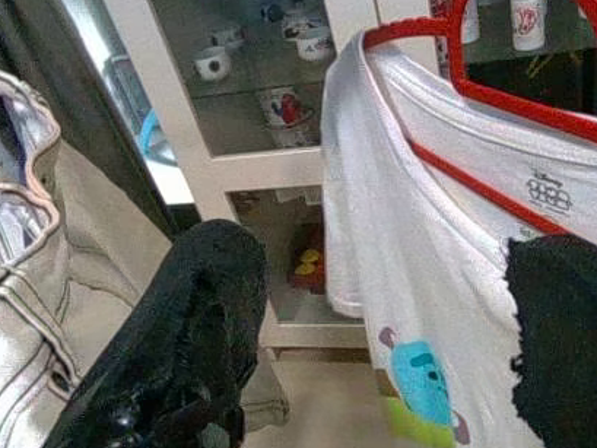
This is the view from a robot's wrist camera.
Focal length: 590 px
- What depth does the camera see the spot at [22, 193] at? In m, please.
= 0.276
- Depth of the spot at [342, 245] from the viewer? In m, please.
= 0.460
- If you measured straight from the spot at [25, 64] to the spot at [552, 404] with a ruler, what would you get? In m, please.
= 1.270
